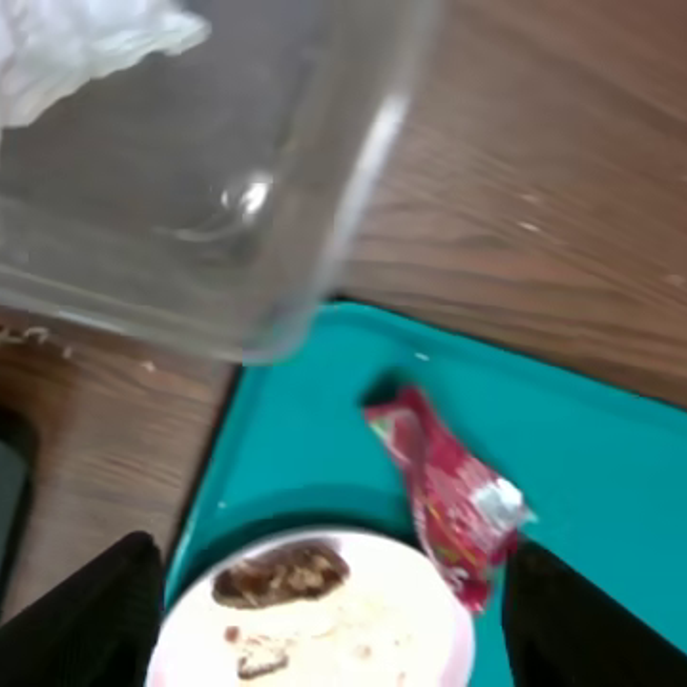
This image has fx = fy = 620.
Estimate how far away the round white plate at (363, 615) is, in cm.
35.2
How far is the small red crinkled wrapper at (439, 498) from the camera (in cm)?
34.4
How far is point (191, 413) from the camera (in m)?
0.311
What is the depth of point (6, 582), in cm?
31.9
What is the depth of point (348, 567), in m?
0.345
